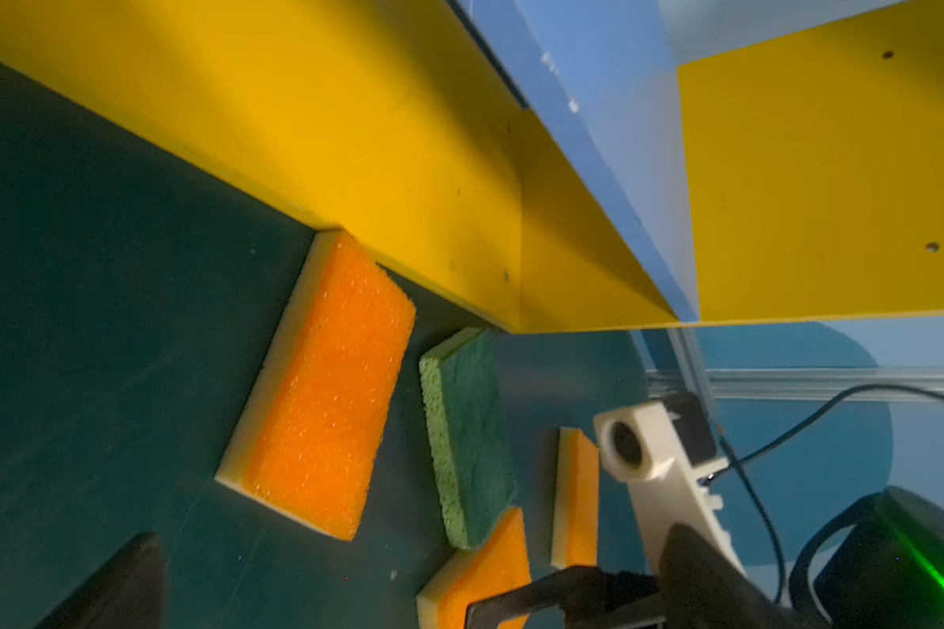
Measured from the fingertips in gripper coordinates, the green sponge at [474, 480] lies 4.1 cm right, 18.1 cm down and 17.4 cm forward.
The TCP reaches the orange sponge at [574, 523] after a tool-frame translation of 15.0 cm right, 33.3 cm down and 26.2 cm forward.
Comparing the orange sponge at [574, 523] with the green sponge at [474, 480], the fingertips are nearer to the green sponge.
